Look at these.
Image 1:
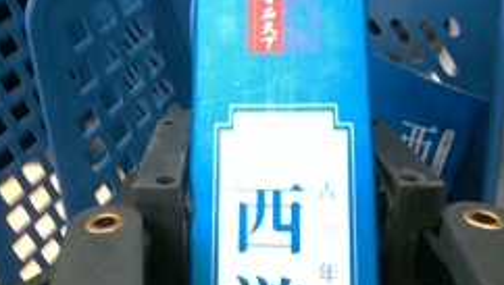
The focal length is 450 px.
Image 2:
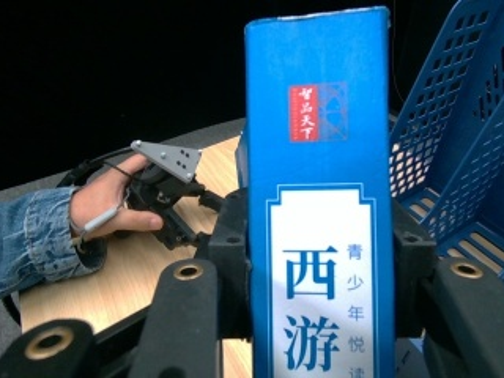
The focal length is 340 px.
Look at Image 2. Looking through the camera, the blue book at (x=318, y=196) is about 7.5 cm away.
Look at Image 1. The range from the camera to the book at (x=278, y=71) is 8.0 cm.
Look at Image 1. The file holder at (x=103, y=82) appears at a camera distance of 21.2 cm.
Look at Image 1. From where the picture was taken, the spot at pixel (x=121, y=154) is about 23.1 cm away.
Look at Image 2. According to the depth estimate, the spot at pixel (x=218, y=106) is 153.0 cm from the camera.
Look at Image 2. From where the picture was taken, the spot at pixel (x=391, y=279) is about 7.2 cm away.
